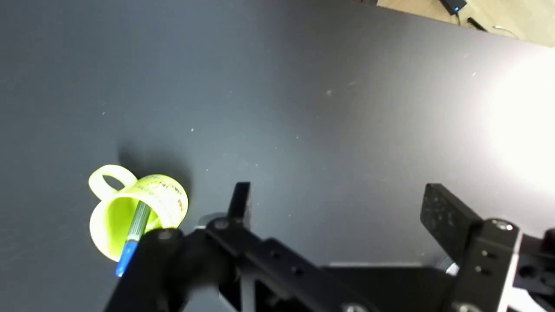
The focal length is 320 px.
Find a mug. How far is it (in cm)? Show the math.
Pixel: (160, 196)
Endpoints: (91, 237), (164, 175)
Size in the image = √((164 − 91)² + (237 − 175)²) = 96 px
Real size ≈ 11.4 cm
Depth = focal length × real size ÷ size in the image = 320 × 11.4 ÷ 96 = 38.0 cm
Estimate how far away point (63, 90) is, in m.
0.426
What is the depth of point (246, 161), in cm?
44.7
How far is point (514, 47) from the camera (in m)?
0.423
